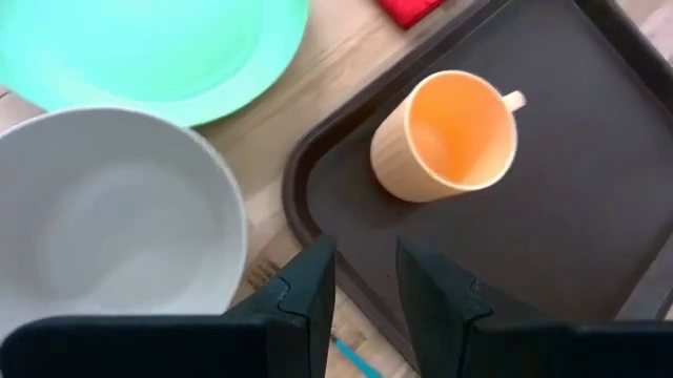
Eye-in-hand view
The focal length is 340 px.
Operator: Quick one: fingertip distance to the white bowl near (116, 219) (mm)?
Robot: 235 mm
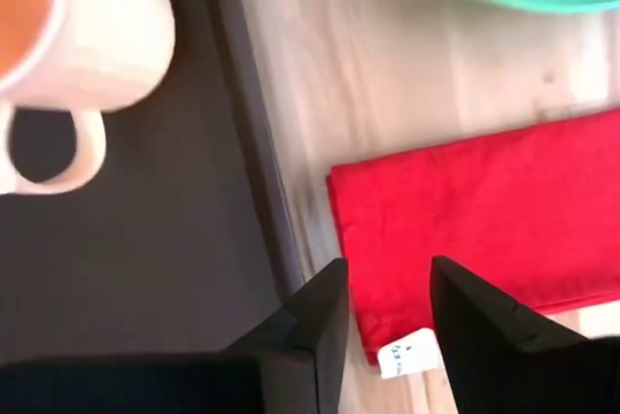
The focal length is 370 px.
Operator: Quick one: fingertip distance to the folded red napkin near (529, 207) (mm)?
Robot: 140 mm
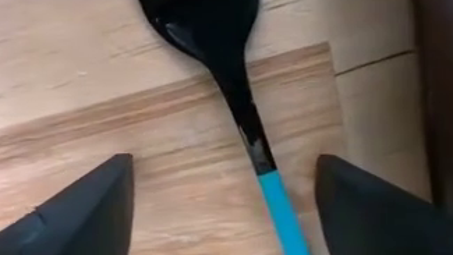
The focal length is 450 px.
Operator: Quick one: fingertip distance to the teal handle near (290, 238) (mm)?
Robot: 23 mm
